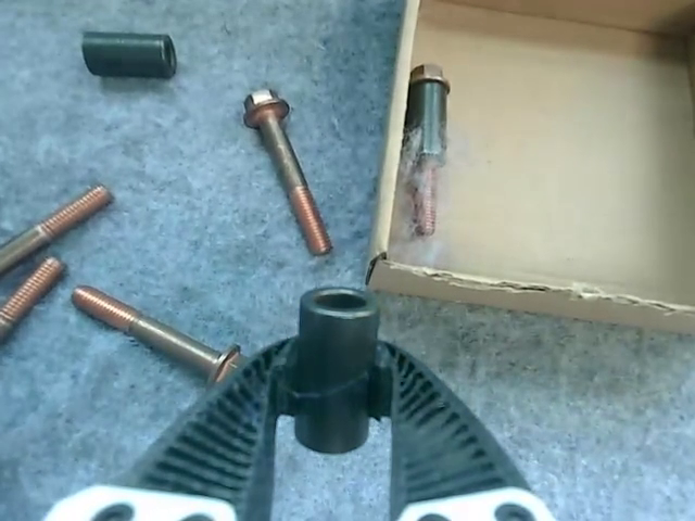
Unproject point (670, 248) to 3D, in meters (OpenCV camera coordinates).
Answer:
(0.138, -0.006, 0.218)

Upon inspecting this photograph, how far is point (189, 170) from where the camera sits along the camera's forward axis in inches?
8.41

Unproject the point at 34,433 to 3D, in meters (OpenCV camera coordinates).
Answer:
(-0.121, 0.064, 0.182)

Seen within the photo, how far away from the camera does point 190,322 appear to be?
0.20 metres

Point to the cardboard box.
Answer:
[490,289]

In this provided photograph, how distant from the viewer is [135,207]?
0.682 feet

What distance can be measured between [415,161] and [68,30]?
174 mm

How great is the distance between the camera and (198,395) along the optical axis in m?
0.19

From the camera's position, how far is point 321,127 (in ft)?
0.73

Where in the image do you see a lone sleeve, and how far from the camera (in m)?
(127, 55), 0.211 m

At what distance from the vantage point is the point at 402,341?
0.20 metres

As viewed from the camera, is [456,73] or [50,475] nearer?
[50,475]

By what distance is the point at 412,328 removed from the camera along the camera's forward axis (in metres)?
0.20

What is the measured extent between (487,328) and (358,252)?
6.3cm

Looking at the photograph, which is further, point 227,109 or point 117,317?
point 227,109

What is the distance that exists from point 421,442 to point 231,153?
0.17m

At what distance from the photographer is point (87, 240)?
0.665 feet

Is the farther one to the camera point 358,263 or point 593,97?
point 593,97

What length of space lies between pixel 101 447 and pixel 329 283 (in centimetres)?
10.5
